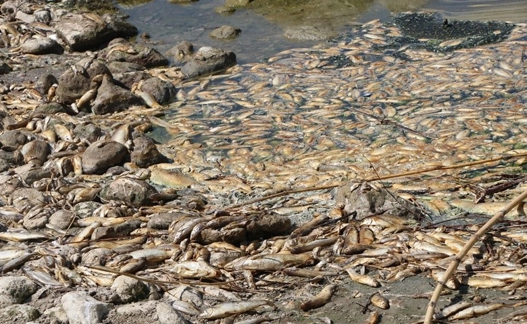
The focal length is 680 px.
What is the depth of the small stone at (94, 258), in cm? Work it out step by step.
Edges: (81, 255), (112, 255)
Physical size ~ 23.5 cm
Apparent size = 112 - 81 = 31 px
Distance from the camera = focal length * physical size / apparent size = 680 * 23.5 / 31 = 515.5 cm
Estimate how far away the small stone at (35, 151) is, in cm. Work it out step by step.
Edges: (20, 152), (50, 152)
Physical size ~ 34.7 cm
Apparent size = 50 - 20 = 30 px
Distance from the camera = focal length * physical size / apparent size = 680 * 34.7 / 30 = 786.5 cm
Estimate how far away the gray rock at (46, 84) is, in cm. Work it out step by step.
Edges: (53, 75), (38, 91)
Physical size ~ 32.4 cm
Apparent size = sqrt((53 - 38)**2 + (91 - 75)**2) = 22 px
Distance from the camera = focal length * physical size / apparent size = 680 * 32.4 / 22 = 1001.5 cm
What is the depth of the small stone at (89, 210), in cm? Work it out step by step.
Edges: (73, 210), (102, 204)
Physical size ~ 28.5 cm
Apparent size = sqrt((102 - 73)**2 + (210 - 204)**2) = 30 px
Distance from the camera = focal length * physical size / apparent size = 680 * 28.5 / 30 = 646.0 cm
